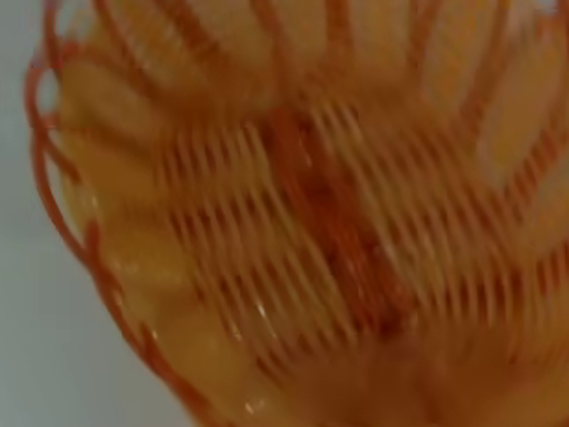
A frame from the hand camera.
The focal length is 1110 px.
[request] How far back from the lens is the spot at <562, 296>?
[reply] About 27.4 cm
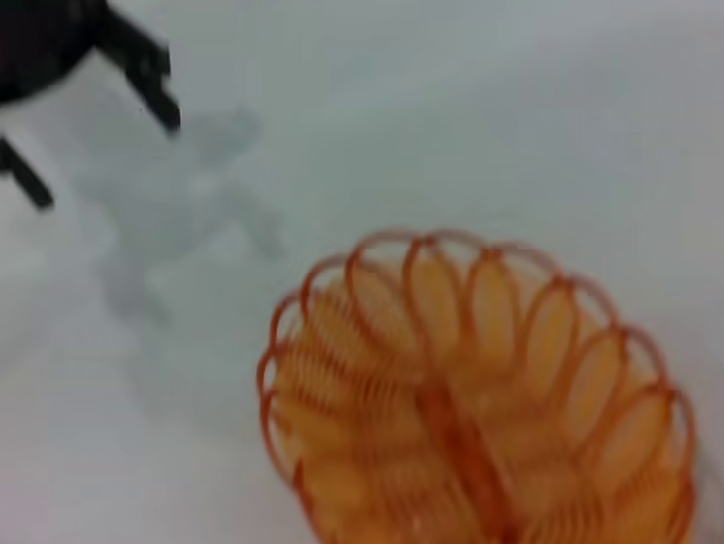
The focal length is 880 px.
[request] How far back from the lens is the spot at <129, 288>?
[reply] About 47.6 cm
